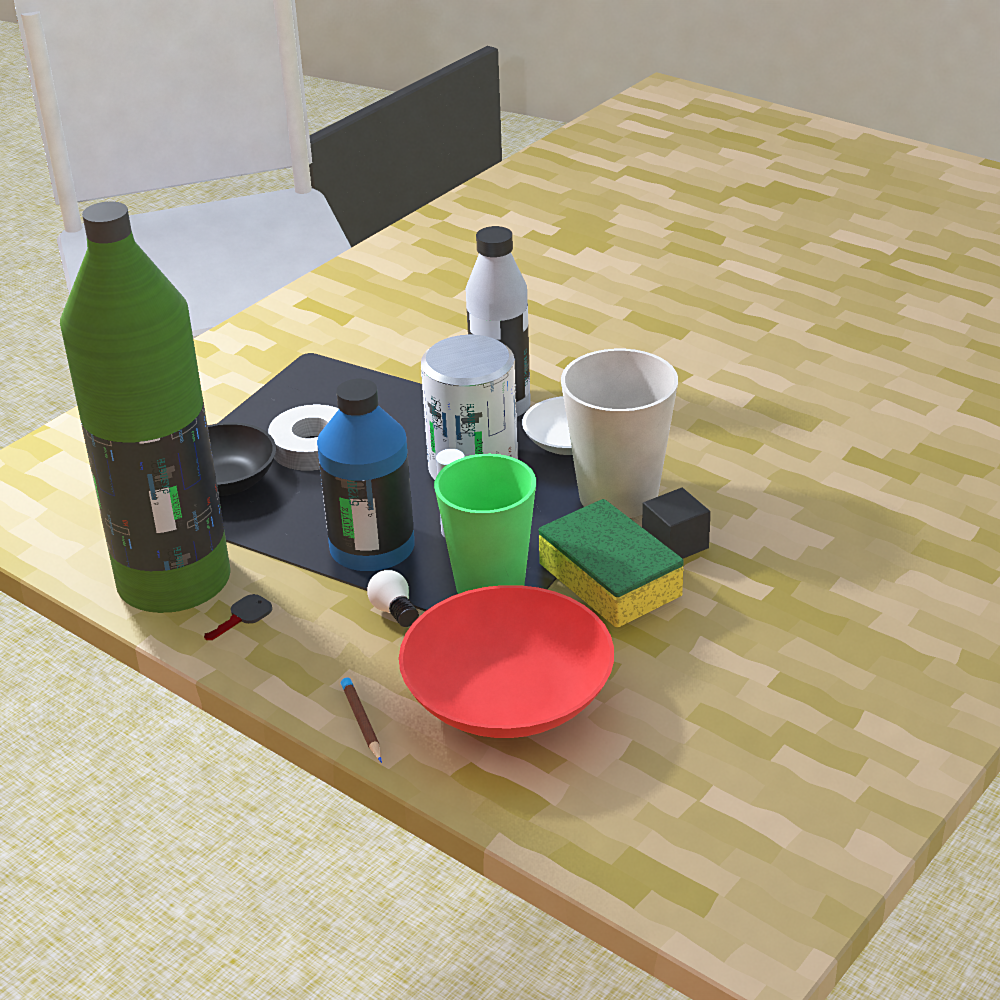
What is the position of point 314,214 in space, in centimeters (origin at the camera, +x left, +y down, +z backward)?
(30.2, -46.4, -280.4)

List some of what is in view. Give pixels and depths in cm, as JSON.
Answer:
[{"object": "bulb", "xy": [392, 596], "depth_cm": 126.1}, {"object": "bowl", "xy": [506, 660], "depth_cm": 123.3}]

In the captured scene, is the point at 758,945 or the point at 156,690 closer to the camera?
the point at 758,945

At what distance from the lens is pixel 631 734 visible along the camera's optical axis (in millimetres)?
1174

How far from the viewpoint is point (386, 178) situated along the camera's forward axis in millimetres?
3634

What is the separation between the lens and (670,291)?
1662mm

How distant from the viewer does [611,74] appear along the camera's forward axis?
403.9cm

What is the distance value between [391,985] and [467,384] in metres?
1.050

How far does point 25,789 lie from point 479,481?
1.369 metres

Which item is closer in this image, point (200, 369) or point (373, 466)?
point (373, 466)

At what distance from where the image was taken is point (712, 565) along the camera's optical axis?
1319mm

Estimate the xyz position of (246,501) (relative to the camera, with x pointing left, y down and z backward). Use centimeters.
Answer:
(20.6, 0.1, -140.4)

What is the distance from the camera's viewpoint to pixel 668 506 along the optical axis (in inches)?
51.96

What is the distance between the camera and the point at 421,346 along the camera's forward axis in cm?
159.6

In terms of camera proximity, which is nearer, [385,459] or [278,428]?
[385,459]

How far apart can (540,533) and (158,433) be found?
295mm

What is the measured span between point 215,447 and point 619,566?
38.6 cm

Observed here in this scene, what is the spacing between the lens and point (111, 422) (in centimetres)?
119.7
